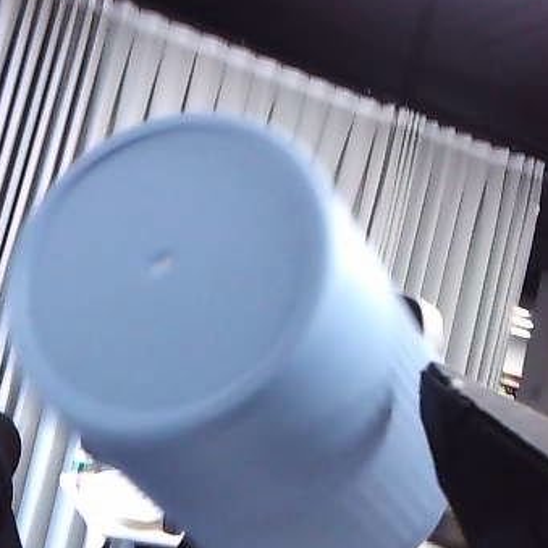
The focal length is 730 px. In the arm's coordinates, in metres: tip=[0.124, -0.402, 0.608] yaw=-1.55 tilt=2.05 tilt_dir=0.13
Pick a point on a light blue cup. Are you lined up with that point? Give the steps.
Light blue cup: pixel (212, 353)
Going straight down, the gripper lands at: (167, 501)
Offset right in the image ≈ 0.002 m
Offset up in the image ≈ -0.020 m (as if seen from straight overhead; perspective puts the point's pixel above the landing spot)
Image right, in the arm's axes = (cos(yaw), sin(yaw)) = (cos(-1.55), sin(-1.55)) = (0.021, -1.000)
Image up, in the arm's axes = (-sin(yaw), cos(yaw)) = (1.000, 0.021)
Move = offset right × image right + offset up × image up = 0.002 × (0.021, -1.000) + (-0.020) × (1.000, 0.021) = (-0.020, -0.002) m
Goal = tip + move = (0.124, -0.402) + (-0.020, -0.002) = (0.104, -0.404) m
Length of the move = √((-0.020)² + (-0.002)²) = 0.02010 m
Lined up (within 0.02 m)? 0.02010 ≥ 0.02, so no
